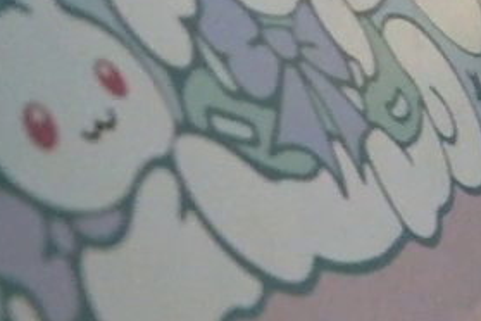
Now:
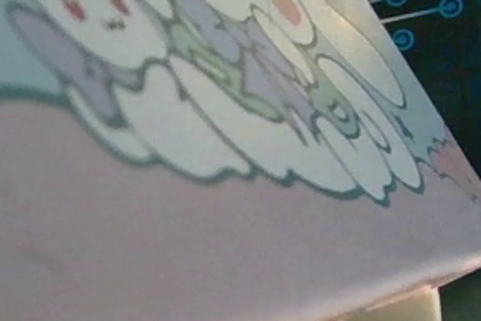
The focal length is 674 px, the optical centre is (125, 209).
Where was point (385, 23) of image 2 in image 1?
out of view
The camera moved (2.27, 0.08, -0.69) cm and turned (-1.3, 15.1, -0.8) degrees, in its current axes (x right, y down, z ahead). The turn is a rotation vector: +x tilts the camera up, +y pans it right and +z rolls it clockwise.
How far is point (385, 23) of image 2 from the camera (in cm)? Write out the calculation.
Match in image 1: out of view, so can't triangulate
Estimated depth: about 56.1 cm
